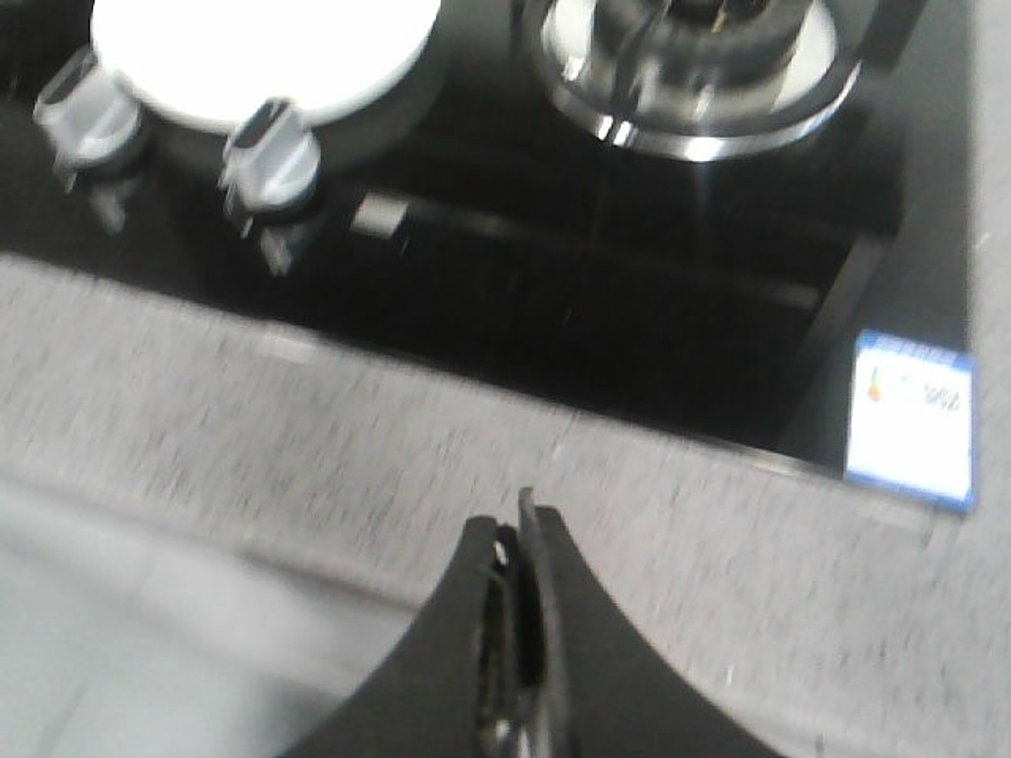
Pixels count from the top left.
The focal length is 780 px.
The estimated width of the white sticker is 4.6cm.
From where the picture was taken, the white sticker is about 30.5cm away.
